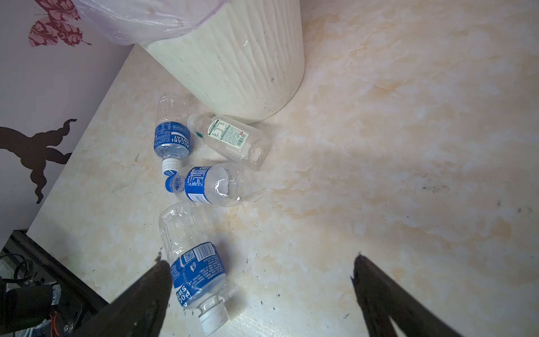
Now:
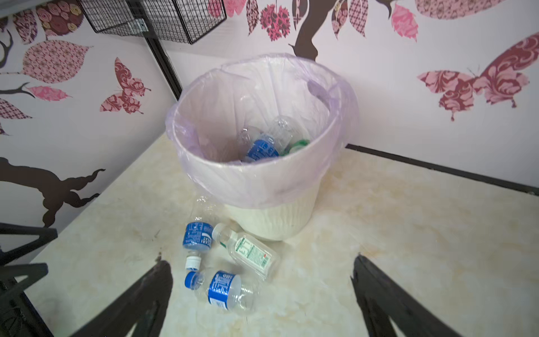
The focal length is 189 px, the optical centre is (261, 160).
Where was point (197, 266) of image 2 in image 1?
[175, 168]
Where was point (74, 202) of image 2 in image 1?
[58, 159]
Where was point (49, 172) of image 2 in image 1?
[11, 130]
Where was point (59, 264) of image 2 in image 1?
[57, 212]
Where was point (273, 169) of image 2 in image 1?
out of view
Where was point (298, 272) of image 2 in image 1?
[295, 141]
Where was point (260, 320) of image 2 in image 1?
[257, 200]
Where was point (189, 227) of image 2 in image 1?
[157, 130]
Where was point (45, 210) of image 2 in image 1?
[29, 170]
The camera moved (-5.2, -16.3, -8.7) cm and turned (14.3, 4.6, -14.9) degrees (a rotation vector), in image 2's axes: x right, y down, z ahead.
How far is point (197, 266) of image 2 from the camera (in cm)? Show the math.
Match in image 1: (175, 168)
Lens distortion: small, but non-square pixels can throw off triangulation
Estimated depth ≈ 40.6 cm
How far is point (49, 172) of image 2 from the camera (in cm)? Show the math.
Match in image 1: (11, 130)
Lens distortion: small
Corrected for the turn = (11, 130) rotated by (-14.3, -4.6, 14.9) degrees = (-8, 107)
Shift in y = 107 - 172 = -65 px
Pixels from centre = 107 - 160 = -53 px
Depth = (focal length · move down - pixels from centre · move ahead) / shift = (189 · (-16.3) - (-53) · (-8.7)) / (-65) = (-3080.7 - 461.1) / (-65) = -3541.8 / (-65) = 54.5 cm
